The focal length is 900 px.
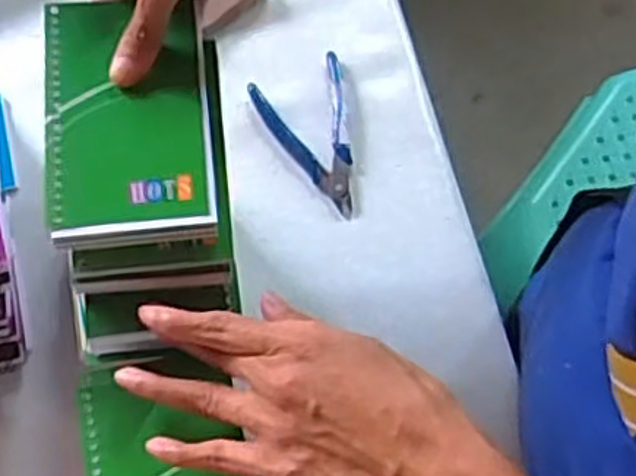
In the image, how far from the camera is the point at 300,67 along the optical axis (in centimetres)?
67.5

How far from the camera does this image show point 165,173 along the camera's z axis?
0.442 meters

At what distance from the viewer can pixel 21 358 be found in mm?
573

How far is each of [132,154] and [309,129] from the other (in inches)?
8.97

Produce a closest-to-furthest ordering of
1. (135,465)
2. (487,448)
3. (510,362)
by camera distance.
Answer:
(487,448) < (135,465) < (510,362)

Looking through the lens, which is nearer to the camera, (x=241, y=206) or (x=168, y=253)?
(x=168, y=253)

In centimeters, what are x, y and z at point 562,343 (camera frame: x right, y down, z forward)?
(12.0, 5.2, 45.9)

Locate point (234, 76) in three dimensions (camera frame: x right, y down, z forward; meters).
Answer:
(-0.062, -0.120, 0.666)

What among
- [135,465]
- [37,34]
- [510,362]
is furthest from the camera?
[37,34]

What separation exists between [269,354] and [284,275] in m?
0.197

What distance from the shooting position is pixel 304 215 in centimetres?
62.6

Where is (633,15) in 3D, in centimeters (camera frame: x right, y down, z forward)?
(60.3, -42.9, 177.1)

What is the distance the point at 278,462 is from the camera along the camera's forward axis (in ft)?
1.318

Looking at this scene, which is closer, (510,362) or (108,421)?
(108,421)

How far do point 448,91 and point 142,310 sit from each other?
1.283m

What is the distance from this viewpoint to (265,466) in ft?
1.334

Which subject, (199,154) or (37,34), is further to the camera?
(37,34)

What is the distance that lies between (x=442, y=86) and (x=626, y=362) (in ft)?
4.357

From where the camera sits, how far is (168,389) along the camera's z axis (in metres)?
0.429

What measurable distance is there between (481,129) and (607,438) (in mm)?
1231

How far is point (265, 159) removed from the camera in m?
0.647

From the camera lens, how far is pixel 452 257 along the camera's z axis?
61.5cm

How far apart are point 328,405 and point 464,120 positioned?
127.8 cm
